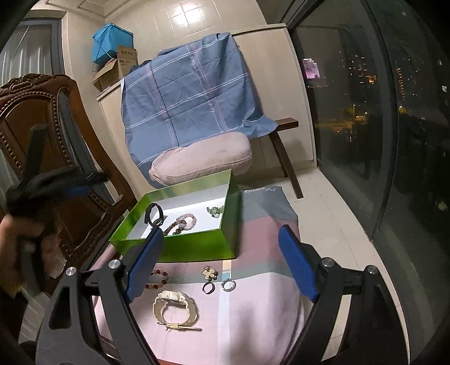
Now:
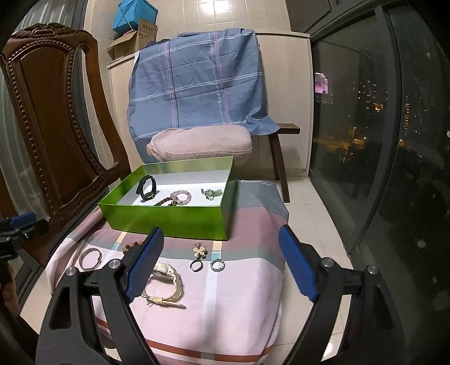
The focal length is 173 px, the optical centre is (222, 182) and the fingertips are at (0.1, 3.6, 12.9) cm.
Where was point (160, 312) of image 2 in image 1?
[179, 337]
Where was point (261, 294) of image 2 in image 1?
[274, 308]
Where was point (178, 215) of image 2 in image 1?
[185, 240]
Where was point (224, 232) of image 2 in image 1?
[230, 251]
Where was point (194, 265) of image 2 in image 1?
[206, 288]
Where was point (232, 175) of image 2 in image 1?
[237, 185]
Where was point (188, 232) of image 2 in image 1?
[197, 255]
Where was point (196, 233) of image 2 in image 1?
[205, 255]
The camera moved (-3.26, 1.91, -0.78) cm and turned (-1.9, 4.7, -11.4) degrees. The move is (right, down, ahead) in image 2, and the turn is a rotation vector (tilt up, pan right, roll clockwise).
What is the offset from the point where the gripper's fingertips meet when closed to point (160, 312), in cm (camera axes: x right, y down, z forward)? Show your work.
Match in image 1: (179, 337)
Lens distortion: too large to triangulate
Depth ≈ 17.3 cm
Right of the camera ≈ -8.3 cm
Down from the camera ≈ 17.6 cm
Offset = (right, down, depth) - fingertips = (-8.3, 17.6, 17.3) - (0.1, 3.6, 12.9) = (-8.4, 14.0, 4.4) cm
Between the fingers? no
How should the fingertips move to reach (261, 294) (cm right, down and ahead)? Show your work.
Match in image 1: (274, 308)
Lens distortion: too large to triangulate
Depth ≈ 19.1 cm
Right of the camera ≈ 5.2 cm
Down from the camera ≈ 15.0 cm
Offset = (right, down, depth) - fingertips = (5.2, 15.0, 19.1) - (0.1, 3.6, 12.9) = (5.1, 11.4, 6.2) cm
Between the fingers? no
